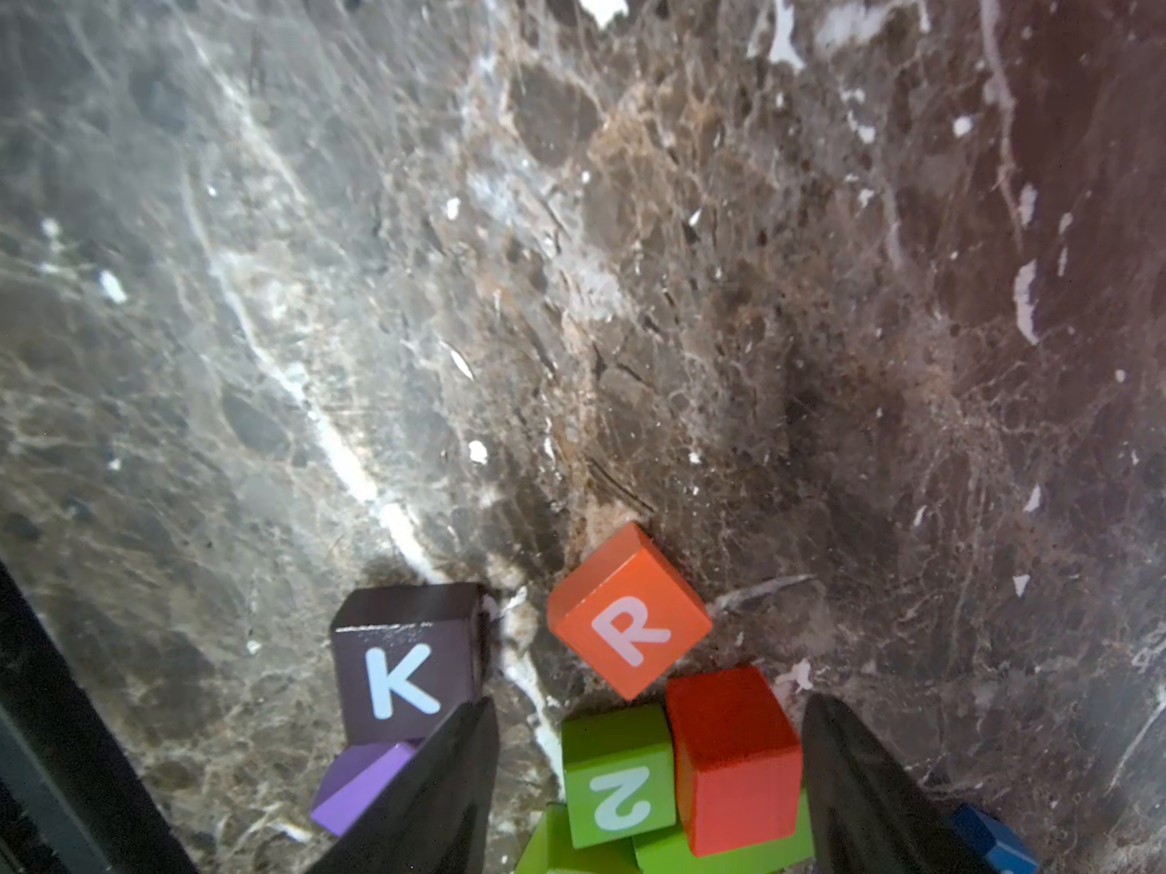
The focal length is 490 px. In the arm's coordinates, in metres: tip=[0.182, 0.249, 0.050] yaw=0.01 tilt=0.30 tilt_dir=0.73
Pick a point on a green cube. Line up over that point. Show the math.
Green cube: at (616, 748)
Spot straight below the gripper: (622, 645)
Offset right in the image: about 0.000 m
Offset up in the image: about -0.032 m
Image right, in the arm's axes = (cos(yaw), sin(yaw)) = (cos(0.01), sin(0.01)) = (1.000, 0.010)
Image up, in the arm's axes = (-sin(yaw), cos(yaw)) = (-0.010, 1.000)
Move = offset right * image right + offset up * image up = 0.000 * (1.000, 0.010) + (-0.032) * (-0.010, 1.000) = (0.000, -0.032) m
Goal = tip + move = (0.182, 0.249) + (0.000, -0.032) = (0.182, 0.217) m
Distance to move = sqrt(0.000^2 + (-0.032)^2) = 0.032 m
Lined up before the move (within 0.02 m)? 0.032 >= 0.02, so no
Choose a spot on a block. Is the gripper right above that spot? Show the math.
Block: at (408, 653)
Spot straight below the gripper: (622, 645)
Offset right in the image: about -0.047 m
Offset up in the image: about 0.004 m
Image right, in the arm's axes = (cos(yaw), sin(yaw)) = (cos(0.01), sin(0.01)) = (1.000, 0.010)
Image up, in the arm's axes = (-sin(yaw), cos(yaw)) = (-0.010, 1.000)
Move = offset right * image right + offset up * image up = -0.047 * (1.000, 0.010) + 0.004 * (-0.010, 1.000) = (-0.047, 0.004) m
Goal = tip + move = (0.182, 0.249) + (-0.047, 0.004) = (0.135, 0.253) m
Distance to move = sqrt((-0.047)^2 + 0.004^2) = 0.047 m
Lined up (within 0.02 m)? 0.047 >= 0.02, so no
